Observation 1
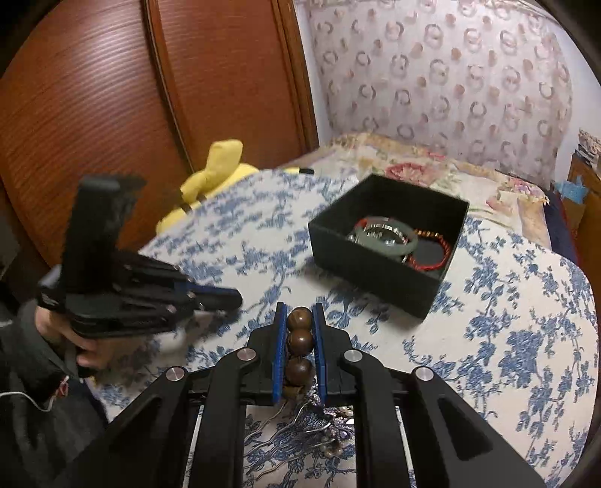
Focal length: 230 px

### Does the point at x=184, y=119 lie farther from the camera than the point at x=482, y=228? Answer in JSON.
{"answer": true}

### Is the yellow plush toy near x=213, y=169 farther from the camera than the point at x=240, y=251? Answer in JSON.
{"answer": true}

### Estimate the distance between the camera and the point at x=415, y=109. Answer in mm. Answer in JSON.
{"answer_mm": 1463}

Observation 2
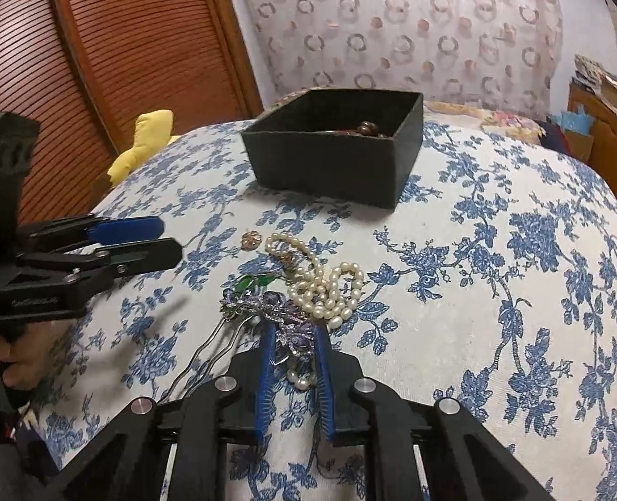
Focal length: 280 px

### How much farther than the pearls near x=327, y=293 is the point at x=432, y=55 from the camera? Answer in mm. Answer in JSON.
{"answer_mm": 1241}

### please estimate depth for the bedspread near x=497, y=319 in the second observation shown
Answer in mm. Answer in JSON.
{"answer_mm": 121}

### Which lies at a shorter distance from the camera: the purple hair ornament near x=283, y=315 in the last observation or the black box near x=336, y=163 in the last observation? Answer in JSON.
{"answer": "purple hair ornament"}

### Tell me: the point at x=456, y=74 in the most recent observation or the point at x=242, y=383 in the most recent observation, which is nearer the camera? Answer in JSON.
{"answer": "point at x=242, y=383 in the most recent observation"}

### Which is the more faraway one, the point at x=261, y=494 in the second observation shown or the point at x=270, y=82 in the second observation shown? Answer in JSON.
{"answer": "point at x=270, y=82 in the second observation shown"}

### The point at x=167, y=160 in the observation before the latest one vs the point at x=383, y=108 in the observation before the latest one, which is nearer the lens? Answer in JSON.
{"answer": "point at x=167, y=160 in the observation before the latest one"}

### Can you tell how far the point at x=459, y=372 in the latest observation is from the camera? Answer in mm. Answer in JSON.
{"answer_mm": 108}

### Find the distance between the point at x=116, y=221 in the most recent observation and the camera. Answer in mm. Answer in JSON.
{"answer_mm": 166}

